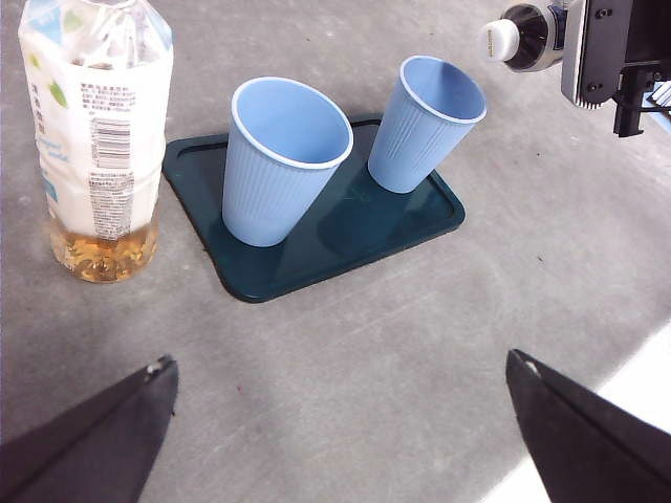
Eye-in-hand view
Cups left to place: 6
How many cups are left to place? There are 6 cups left to place.
From where the camera stands, is the spot at <629, 428> or the spot located at <367, 366> closer? the spot at <629, 428>
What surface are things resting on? A grey tabletop
distance from camera to the spot at <643, 55>? Roughly is fine. 32 centimeters
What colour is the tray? Dark teal
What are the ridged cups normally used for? Holding drinks
